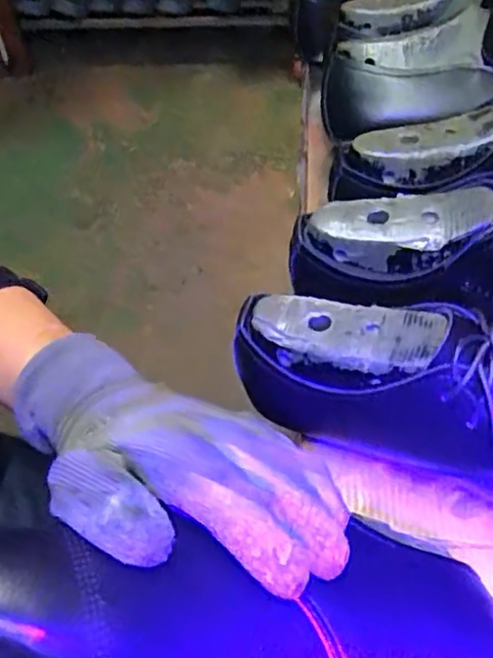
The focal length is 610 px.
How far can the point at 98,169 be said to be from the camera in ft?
5.111

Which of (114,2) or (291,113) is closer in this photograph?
(114,2)

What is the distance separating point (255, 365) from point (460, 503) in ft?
0.418

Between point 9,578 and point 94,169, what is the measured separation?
58.46 inches

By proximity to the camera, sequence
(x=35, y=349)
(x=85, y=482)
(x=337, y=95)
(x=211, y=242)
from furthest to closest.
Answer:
(x=211, y=242) → (x=337, y=95) → (x=35, y=349) → (x=85, y=482)

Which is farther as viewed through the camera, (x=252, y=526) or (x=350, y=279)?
(x=350, y=279)

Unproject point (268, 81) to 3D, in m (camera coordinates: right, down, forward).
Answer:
(0.065, -0.730, 1.737)

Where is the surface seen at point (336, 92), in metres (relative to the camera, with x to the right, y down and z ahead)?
(0.071, -0.185, 0.460)

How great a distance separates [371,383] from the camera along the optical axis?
28.9 cm

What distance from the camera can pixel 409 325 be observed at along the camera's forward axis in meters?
0.288

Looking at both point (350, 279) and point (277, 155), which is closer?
point (350, 279)

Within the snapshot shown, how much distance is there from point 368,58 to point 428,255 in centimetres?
19.2

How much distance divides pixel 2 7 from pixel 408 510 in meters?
1.662

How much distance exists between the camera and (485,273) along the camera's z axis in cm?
32.3

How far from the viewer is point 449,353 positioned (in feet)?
0.867

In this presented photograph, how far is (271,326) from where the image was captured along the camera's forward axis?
1.004ft

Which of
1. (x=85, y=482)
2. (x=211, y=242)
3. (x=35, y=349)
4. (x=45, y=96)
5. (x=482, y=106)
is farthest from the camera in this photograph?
(x=45, y=96)

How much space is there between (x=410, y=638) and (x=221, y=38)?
6.016 ft

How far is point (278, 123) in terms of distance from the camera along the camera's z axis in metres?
1.736

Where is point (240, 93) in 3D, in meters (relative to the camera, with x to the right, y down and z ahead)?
(-0.019, -0.715, 1.791)

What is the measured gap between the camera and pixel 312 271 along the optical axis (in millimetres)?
355

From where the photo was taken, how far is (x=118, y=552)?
0.196 m

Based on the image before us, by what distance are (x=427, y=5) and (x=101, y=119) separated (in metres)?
1.303
